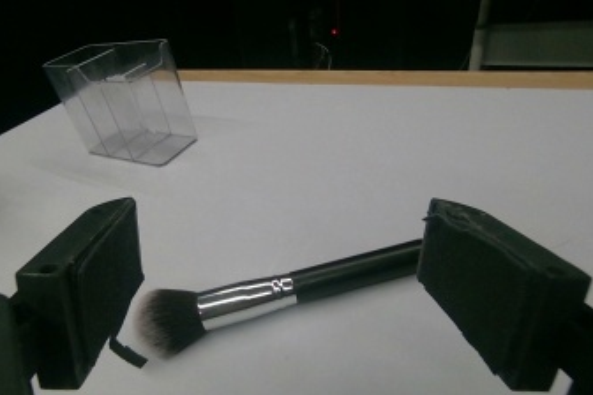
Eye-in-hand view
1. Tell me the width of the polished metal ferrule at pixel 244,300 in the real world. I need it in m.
0.018m
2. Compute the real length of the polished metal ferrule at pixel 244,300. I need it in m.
0.048m
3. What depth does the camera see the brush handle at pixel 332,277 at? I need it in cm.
20.1cm
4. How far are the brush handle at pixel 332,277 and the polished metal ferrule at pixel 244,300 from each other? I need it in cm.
4.8cm
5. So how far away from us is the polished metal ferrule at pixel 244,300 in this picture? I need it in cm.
20.0cm
